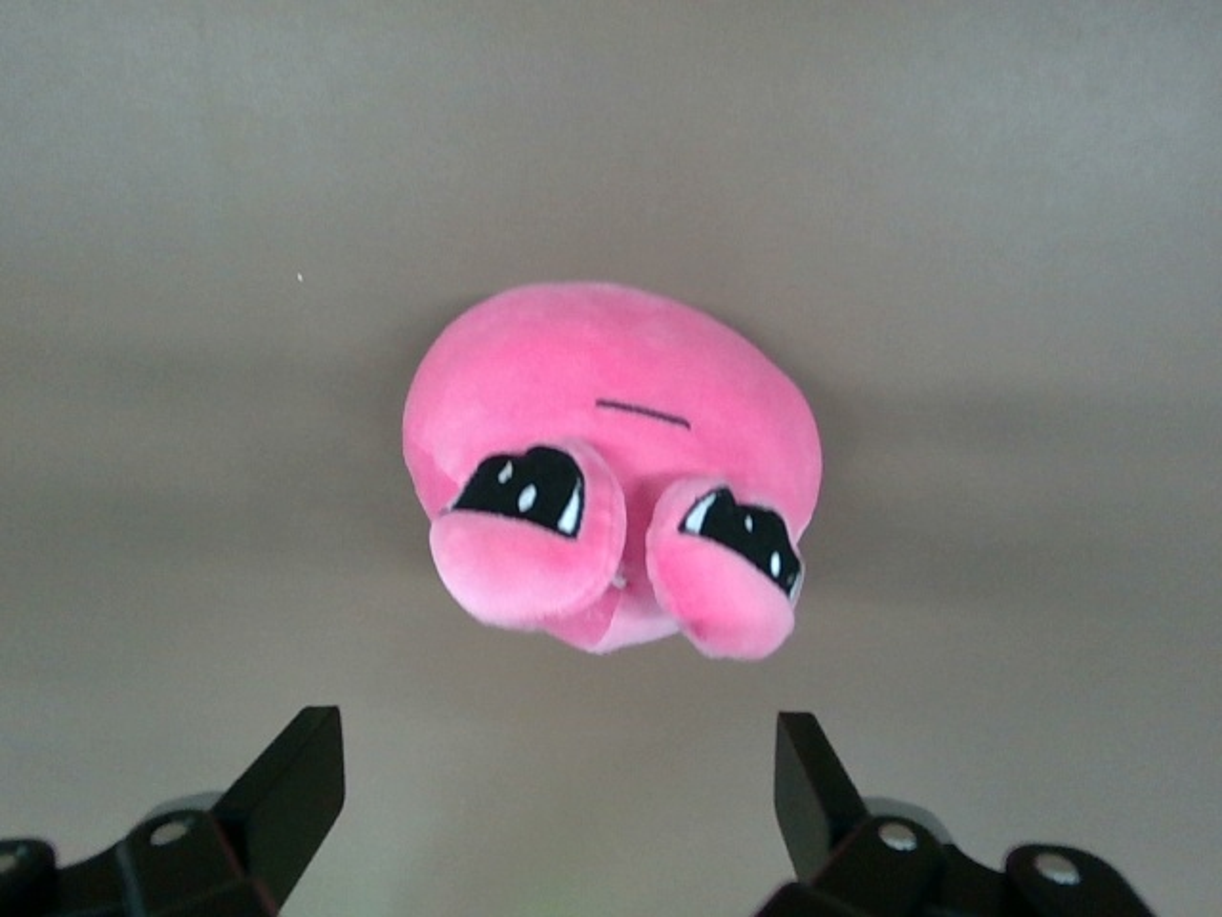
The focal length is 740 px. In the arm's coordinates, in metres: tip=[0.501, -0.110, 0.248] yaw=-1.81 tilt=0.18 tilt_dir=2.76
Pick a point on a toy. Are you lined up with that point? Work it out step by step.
Toy: at (631, 411)
Going straight down, the gripper lands at: (581, 607)
Error right in the picture ≈ 0.016 m
Error up in the picture ≈ 0.046 m
Picture right, in the arm's axes = (cos(yaw), sin(yaw)) = (cos(-1.81), sin(-1.81)) = (-0.237, -0.972)
Picture up, in the arm's axes = (-sin(yaw), cos(yaw)) = (0.972, -0.237)
Move = error right × picture right + error up × picture up = 0.016 × (-0.237, -0.972) + 0.046 × (0.972, -0.237) = (0.041, -0.026) m
New position = tip + move = (0.501, -0.110) + (0.041, -0.026) = (0.542, -0.136) m
Distance to move = √(0.041² + (-0.026)²) = 0.049 m
Lined up (within 0.02 m)? 0.049 ≥ 0.02, so no
